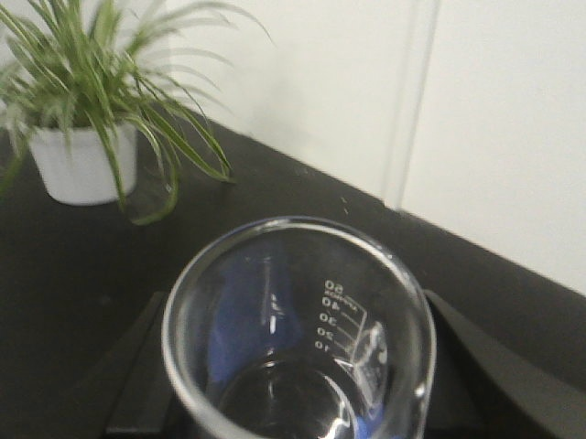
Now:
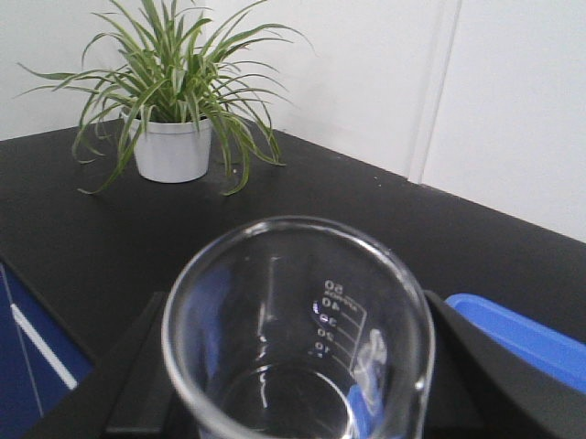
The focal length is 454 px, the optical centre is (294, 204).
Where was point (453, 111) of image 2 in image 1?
[437, 118]
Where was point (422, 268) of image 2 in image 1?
hidden
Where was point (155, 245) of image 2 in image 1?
[14, 296]
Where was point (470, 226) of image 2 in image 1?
[450, 272]
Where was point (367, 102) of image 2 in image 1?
[337, 105]
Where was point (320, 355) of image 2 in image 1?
moved
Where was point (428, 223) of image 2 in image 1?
hidden
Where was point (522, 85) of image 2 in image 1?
[525, 87]
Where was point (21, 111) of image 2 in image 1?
out of view
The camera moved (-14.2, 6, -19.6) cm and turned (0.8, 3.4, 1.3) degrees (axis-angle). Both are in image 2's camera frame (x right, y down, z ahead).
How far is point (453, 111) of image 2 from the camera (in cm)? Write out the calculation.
In image 1: (437, 118)
Lens distortion: small
With the camera's turn undone = (437, 118) rotated by (-0.8, -3.4, -1.3) degrees = (406, 123)
Shift in x = 406 - 453 = -47 px
Pixels from centre = 406 - 294 = 112 px
Depth = (focal length × move right - pixels from centre × move ahead) / shift = (454 × (-14.2) - 112 × (-19.6)) / (-47) = (-6446.8 - (-2195.2)) / (-47) = -4251.6 / (-47) = 90.5 cm
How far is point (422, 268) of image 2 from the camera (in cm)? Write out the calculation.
In image 1: hidden, so can't triangulate
Depth ≈ 71.1 cm
